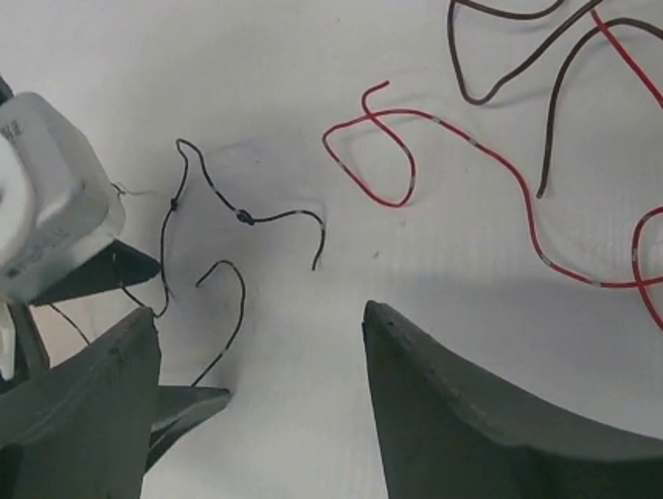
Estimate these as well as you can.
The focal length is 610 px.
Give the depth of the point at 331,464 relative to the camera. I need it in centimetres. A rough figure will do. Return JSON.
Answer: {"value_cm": 25}
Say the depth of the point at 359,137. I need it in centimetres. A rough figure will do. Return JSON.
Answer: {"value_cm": 25}
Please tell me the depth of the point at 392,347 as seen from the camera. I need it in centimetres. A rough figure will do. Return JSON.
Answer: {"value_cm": 12}
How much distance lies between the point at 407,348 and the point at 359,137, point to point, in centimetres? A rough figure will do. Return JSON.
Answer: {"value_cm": 15}
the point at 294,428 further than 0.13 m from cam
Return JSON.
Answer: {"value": true}
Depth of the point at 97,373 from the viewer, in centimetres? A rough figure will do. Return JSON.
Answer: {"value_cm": 10}
